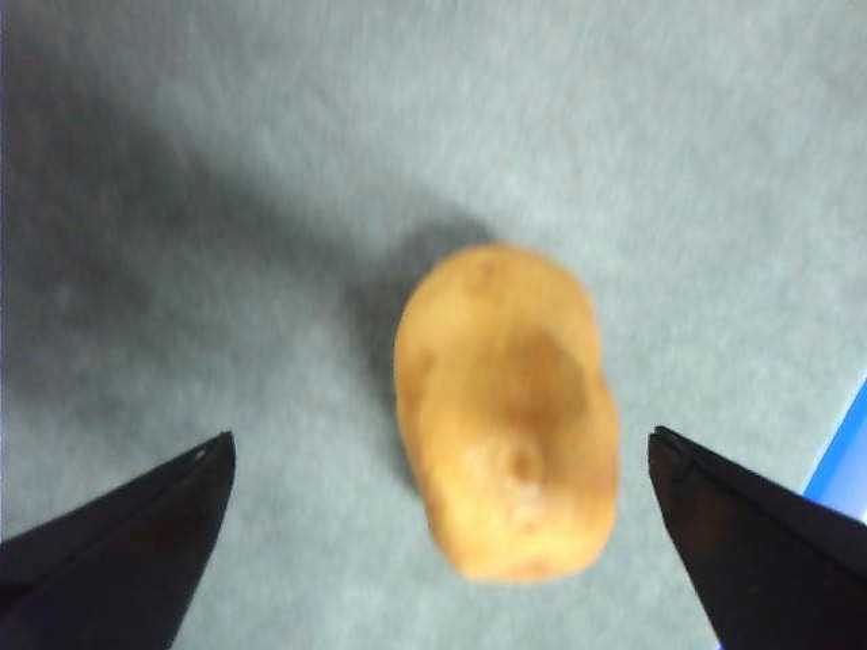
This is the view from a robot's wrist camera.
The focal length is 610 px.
how far ahead along the gripper direction is the potato near (508, 413)
Report lengths in cm. Digits only.
=> 1.6
am i left of the potato near (508, 413)
Yes or no?
=> Yes.
